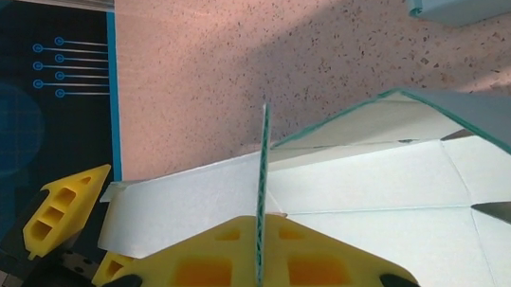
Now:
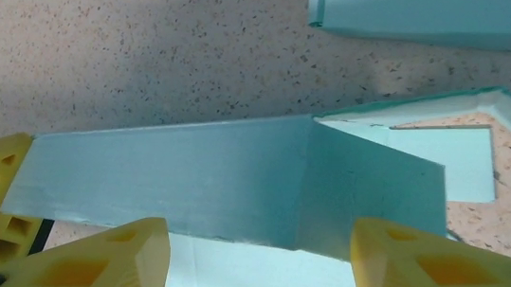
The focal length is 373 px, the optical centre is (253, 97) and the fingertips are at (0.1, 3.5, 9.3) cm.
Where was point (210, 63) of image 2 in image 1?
[338, 93]
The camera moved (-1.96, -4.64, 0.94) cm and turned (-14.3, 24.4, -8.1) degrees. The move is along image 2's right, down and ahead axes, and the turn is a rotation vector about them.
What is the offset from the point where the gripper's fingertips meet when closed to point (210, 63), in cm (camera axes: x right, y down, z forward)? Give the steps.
In image 1: (338, 93)
Lens distortion: small
Without the rotation = (338, 93) rotated by (14.3, -24.4, 8.1) degrees = (183, -2)
Shift in y = -2 - 63 = -65 px
Pixels from centre = -2 - 97 = -99 px
Depth = (focal length * move down - pixels from centre * move ahead) / shift = (373 * (-4.64) - (-99) * 0.94) / (-65) = (-1730.72 - (-93.06)) / (-65) = -1637.66 / (-65) = 25.2 cm
Right of the camera = (x - centre x) * depth / focal length = (210 - 253) * 25.2 / 373 = -2.9 cm
Down from the camera = (y - centre y) * depth / focal length = (63 - 97) * 25.2 / 373 = -2.3 cm
From the fingertips = (right, down, depth) - fingertips = (-2.9, -2.3, 25.2) - (0.1, 3.5, 9.3) = (-3.0, -5.8, 15.9) cm
Between the fingers? no
